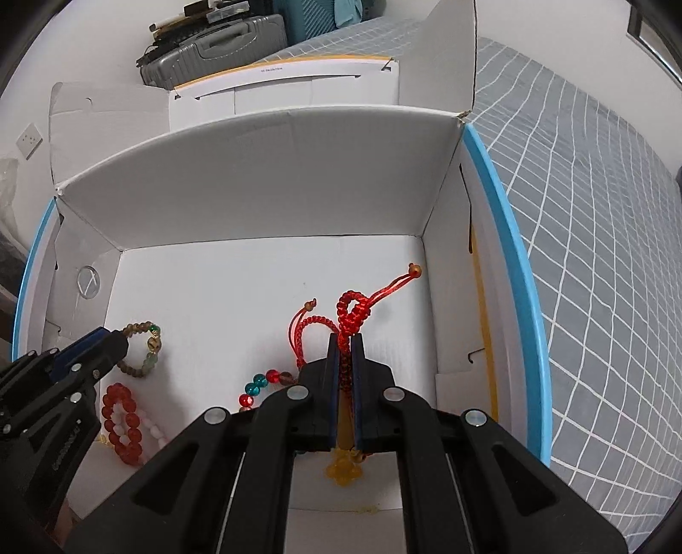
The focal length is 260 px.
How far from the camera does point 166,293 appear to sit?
20.0 cm

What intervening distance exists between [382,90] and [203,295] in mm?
325

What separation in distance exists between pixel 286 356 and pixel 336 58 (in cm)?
36.3

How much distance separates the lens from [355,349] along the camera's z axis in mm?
108

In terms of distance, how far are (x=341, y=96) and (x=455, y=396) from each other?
1.159 feet

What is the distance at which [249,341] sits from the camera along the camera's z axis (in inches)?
7.24

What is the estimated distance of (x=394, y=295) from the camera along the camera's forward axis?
19.8cm

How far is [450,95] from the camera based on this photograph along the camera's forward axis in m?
0.128

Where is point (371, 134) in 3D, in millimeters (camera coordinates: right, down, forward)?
(12, -77, 126)

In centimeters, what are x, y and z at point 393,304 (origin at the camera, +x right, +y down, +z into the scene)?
(3.4, 2.0, 19.5)

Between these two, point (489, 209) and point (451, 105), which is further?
point (451, 105)

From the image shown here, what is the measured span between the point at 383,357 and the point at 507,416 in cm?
10.8

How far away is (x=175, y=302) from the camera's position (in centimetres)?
19.6

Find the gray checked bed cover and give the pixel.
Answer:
(597, 213)

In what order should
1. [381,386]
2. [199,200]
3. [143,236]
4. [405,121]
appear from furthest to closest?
[143,236] → [199,200] → [405,121] → [381,386]

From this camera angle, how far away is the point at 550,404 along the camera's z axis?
0.061m

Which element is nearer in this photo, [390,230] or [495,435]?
[495,435]

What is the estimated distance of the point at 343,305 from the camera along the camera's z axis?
0.129m

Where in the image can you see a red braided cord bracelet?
[354, 311]
